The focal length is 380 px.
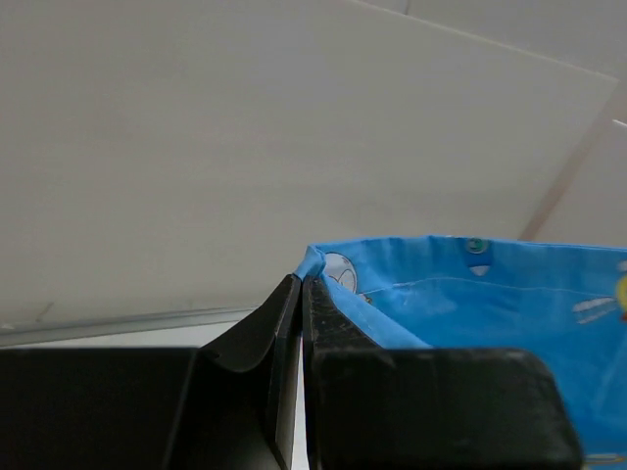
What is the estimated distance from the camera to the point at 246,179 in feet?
1.92

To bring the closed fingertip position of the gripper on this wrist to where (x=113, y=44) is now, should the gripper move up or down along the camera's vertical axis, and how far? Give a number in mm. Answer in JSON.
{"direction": "up", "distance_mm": 231}

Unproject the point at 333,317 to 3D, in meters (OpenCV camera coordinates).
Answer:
(0.004, 0.020, 0.098)

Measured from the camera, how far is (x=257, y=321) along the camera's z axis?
0.313 feet

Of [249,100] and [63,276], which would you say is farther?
[63,276]

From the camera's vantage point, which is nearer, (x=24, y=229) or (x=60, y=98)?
(x=60, y=98)

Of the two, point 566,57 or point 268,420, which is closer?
point 268,420

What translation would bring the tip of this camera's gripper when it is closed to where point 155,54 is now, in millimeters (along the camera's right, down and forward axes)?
(-179, -230, 286)

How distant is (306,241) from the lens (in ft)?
2.35

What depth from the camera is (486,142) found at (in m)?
0.72

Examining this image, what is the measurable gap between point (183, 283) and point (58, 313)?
204mm

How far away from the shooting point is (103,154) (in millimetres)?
487

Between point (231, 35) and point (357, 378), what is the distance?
19.74 inches

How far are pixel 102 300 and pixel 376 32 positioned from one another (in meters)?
0.60

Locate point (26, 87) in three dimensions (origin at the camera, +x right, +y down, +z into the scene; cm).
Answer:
(-31.6, -16.7, 41.4)

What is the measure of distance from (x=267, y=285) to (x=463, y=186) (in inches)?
17.35

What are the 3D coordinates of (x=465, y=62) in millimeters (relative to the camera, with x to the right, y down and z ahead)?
(233, -277, 591)

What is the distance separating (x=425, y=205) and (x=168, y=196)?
0.48m

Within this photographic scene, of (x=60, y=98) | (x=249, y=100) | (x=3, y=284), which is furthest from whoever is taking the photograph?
(x=3, y=284)

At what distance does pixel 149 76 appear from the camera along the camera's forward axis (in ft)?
1.47

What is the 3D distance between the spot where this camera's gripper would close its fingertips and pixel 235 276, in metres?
0.58

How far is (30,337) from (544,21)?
3.154 ft

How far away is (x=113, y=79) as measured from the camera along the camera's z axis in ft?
1.43

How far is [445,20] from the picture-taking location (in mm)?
542

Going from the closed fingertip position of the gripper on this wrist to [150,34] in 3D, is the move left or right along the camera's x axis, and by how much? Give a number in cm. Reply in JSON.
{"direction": "left", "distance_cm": 17.8}

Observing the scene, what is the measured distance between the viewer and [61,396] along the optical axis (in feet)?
0.10

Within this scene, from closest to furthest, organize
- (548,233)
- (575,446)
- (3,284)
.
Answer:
1. (575,446)
2. (3,284)
3. (548,233)
